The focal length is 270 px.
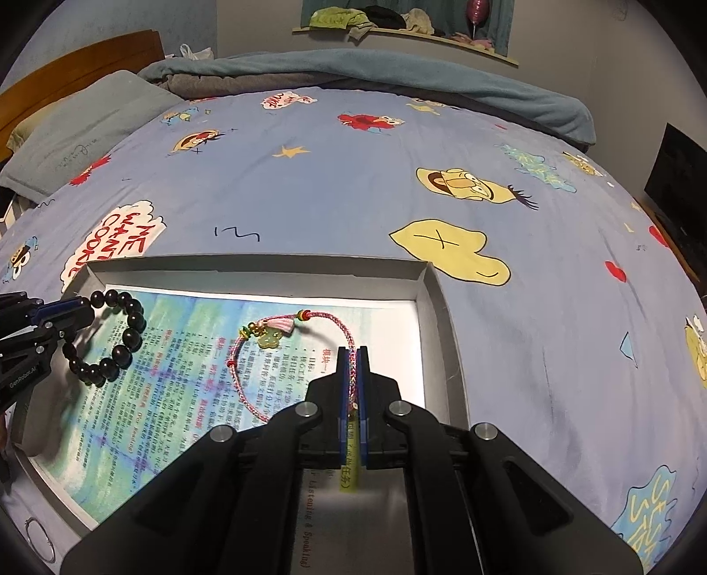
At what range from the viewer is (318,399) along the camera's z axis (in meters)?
0.087

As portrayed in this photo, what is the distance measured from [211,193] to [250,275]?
0.596 feet

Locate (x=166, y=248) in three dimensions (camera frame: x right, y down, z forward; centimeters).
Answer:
(-17.3, -3.9, 21.2)

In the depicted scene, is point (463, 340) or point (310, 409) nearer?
point (310, 409)

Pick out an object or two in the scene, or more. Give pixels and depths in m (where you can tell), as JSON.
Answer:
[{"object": "grey tray", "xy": [435, 309], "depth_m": 0.136}, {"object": "pink cord bracelet", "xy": [291, 354]}]

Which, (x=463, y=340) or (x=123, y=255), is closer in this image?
(x=463, y=340)

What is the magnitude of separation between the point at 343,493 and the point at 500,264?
198 millimetres

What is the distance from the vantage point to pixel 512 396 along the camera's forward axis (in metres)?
0.128

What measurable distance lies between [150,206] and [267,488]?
1.142 feet

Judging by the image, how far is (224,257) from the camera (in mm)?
156

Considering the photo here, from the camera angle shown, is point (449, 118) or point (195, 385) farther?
point (449, 118)

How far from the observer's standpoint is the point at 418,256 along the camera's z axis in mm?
201

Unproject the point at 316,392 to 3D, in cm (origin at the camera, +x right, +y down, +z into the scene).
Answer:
(-1.2, 3.6, 9.0)

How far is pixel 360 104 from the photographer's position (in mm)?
562

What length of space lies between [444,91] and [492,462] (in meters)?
0.933

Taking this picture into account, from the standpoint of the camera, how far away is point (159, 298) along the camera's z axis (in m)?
0.173

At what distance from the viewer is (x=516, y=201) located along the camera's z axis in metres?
0.275

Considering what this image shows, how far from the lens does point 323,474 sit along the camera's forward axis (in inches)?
4.19
